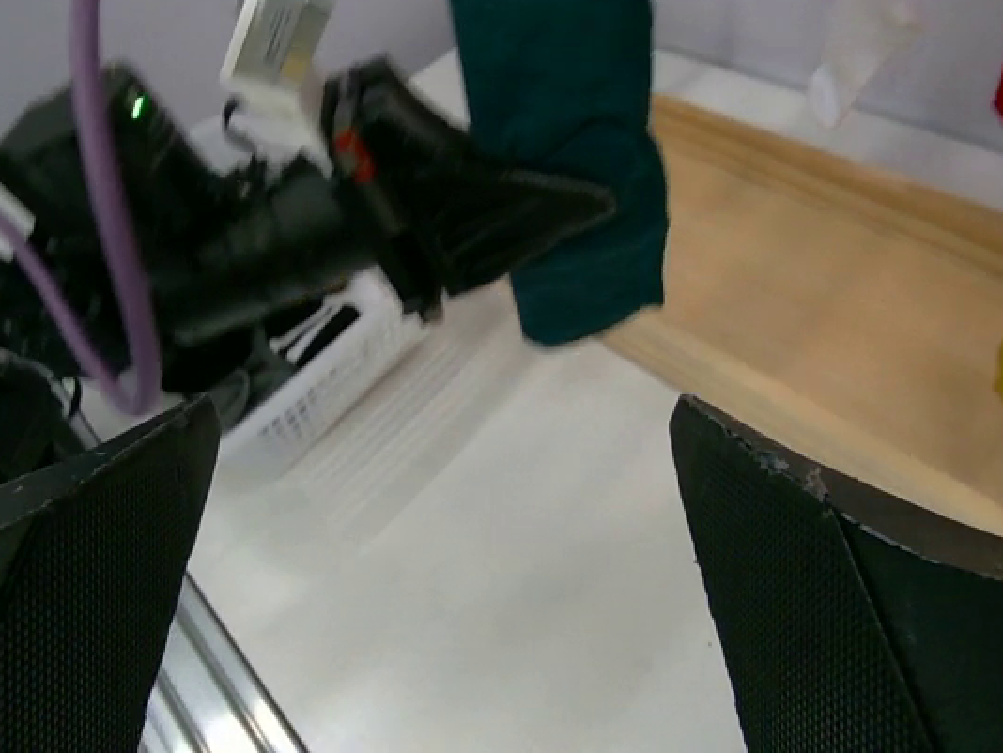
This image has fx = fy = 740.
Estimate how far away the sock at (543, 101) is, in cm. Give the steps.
Real size ≈ 7.6 cm
Endpoints: (471, 114), (649, 83)
Size in pixels = √((649 − 471)² + (114 − 83)²) = 181 px
Distance from the camera = focal length × real size ÷ size in pixels = 740 × 7.6 ÷ 181 = 31.1 cm
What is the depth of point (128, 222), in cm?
28.8
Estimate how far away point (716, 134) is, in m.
0.654
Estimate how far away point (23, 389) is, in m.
0.489
